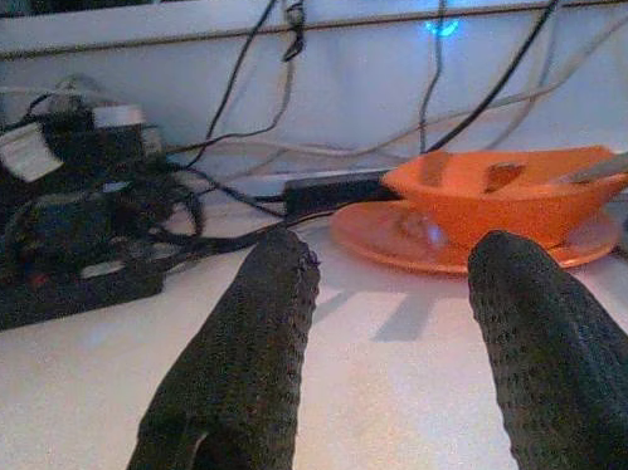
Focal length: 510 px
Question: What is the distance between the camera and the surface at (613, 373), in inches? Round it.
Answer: 2 inches

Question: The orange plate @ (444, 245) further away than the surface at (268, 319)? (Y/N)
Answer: Y

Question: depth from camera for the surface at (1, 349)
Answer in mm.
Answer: 312 millimeters

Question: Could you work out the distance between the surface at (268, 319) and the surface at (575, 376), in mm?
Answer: 41 millimeters

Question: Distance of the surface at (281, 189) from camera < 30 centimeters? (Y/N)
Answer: N

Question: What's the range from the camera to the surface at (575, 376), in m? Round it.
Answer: 0.06 meters

